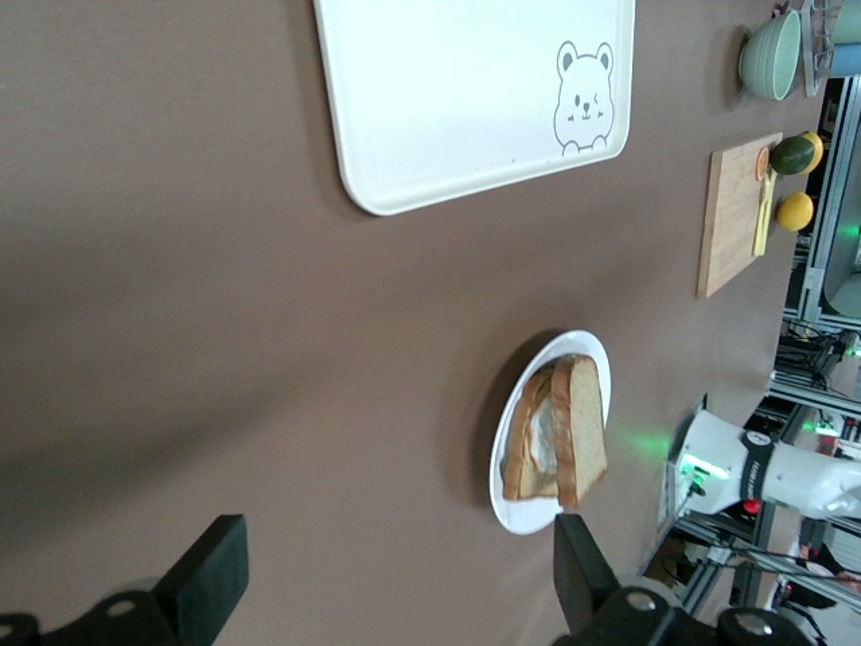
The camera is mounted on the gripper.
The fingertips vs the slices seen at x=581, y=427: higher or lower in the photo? Lower.
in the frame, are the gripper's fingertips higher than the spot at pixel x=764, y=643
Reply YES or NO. YES.
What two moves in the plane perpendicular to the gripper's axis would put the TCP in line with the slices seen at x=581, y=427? 15.6 cm to the right, 6.7 cm down.
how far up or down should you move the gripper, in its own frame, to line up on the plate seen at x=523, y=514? 17.1 cm down.
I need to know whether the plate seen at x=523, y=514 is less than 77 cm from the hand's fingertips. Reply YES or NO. YES.
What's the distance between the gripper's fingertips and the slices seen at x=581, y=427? About 39.1 cm.
